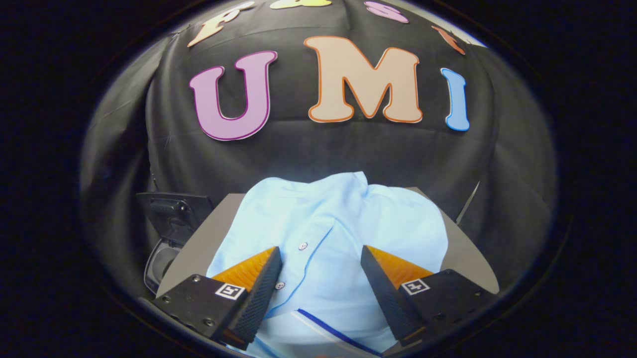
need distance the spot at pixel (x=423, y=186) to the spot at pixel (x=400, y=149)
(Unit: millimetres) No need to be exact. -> About 195 millimeters.
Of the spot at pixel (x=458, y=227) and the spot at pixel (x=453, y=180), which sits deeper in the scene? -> The spot at pixel (x=453, y=180).
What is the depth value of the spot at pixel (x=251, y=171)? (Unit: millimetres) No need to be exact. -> About 469 millimeters.
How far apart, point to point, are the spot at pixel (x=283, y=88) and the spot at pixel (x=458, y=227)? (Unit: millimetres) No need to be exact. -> About 474 millimeters.
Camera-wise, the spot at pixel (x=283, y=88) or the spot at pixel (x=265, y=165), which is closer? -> The spot at pixel (x=283, y=88).
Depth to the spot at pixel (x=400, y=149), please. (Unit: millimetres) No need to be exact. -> About 433 millimeters.
